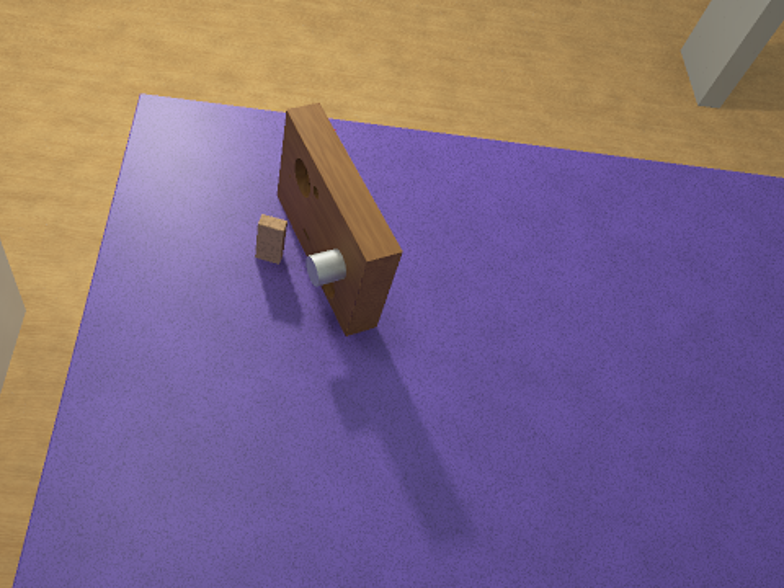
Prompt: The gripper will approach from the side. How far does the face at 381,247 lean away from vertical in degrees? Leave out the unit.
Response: 89

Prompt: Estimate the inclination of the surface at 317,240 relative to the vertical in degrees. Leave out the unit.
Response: 0

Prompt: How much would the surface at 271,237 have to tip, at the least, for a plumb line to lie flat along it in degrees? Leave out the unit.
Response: 1

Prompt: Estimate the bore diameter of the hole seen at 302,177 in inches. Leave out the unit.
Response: 2

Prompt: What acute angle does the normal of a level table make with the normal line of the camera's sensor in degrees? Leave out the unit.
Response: 36

